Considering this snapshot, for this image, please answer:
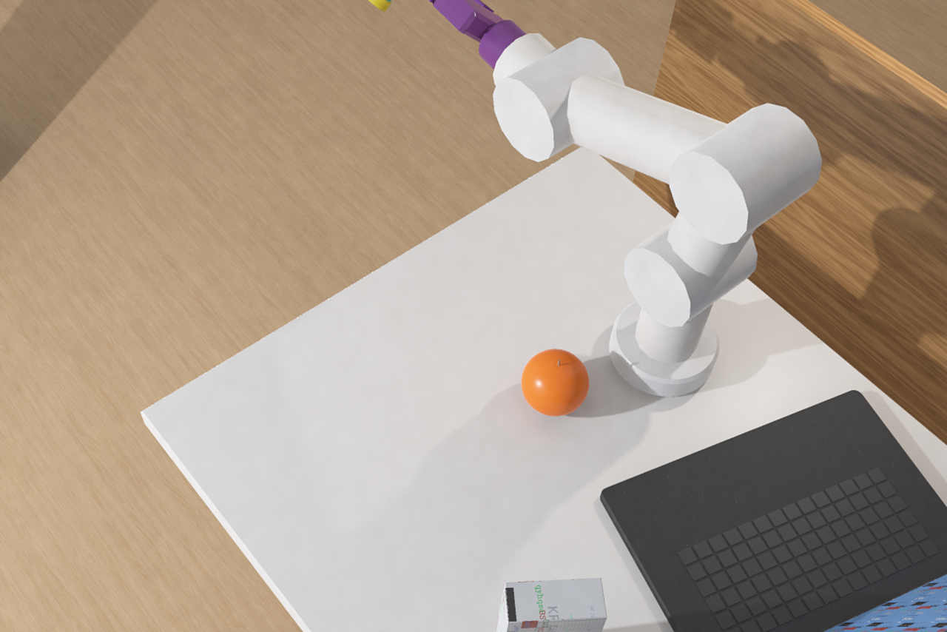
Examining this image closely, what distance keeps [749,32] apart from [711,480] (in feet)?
1.872

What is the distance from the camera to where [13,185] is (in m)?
2.645

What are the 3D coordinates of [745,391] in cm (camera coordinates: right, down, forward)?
(32.2, 9.0, 132.6)

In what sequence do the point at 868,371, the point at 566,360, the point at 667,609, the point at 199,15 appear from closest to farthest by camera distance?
the point at 667,609, the point at 566,360, the point at 868,371, the point at 199,15

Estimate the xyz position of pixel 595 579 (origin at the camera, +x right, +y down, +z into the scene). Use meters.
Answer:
(0.110, 0.237, 1.010)

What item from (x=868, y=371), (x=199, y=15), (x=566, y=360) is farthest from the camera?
(x=199, y=15)

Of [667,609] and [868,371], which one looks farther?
[868,371]

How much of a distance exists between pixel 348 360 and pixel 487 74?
5.818 ft

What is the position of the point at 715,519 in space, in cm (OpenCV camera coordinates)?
(26.3, 22.0, 121.3)

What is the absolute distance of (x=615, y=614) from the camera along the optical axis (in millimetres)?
1157

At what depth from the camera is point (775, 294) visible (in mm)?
1632

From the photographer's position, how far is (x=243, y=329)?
2.434 meters

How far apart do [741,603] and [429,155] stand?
179.3 centimetres

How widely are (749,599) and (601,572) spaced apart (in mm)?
153

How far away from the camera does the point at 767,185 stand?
1021 millimetres

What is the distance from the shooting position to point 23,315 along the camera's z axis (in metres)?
2.428

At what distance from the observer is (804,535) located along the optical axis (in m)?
1.207

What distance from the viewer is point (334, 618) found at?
1141 mm

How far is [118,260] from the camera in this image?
252.9 cm

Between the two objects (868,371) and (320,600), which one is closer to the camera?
(320,600)

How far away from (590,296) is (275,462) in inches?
17.32

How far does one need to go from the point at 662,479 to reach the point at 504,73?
0.477m
